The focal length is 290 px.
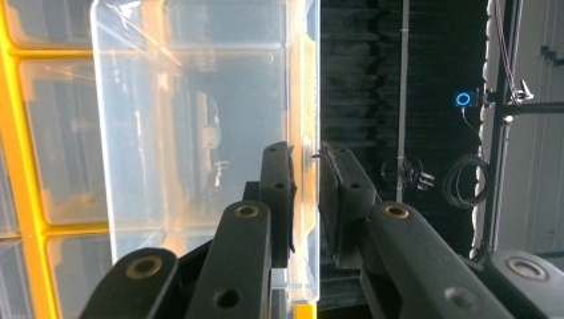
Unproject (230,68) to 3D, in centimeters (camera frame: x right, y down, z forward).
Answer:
(-3.6, -6.5, 20.7)

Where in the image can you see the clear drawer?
(200, 133)

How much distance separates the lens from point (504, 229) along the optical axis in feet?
8.19

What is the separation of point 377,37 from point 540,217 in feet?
7.19

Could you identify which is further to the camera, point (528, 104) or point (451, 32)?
point (451, 32)

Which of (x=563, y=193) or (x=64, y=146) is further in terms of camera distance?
(x=563, y=193)

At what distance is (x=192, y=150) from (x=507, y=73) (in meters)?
1.45

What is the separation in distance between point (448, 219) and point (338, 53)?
1472 millimetres

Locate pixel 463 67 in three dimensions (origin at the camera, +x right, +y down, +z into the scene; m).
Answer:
(1.360, -0.689, 2.144)

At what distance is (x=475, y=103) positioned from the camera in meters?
1.38

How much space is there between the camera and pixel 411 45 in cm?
207.0

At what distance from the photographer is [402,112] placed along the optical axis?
82.05 inches

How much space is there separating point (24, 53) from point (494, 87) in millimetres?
1591

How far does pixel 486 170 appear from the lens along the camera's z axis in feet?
4.22

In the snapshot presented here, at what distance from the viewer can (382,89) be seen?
2.06 m

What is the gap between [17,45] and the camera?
18.6 centimetres

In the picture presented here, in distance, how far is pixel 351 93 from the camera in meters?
2.04
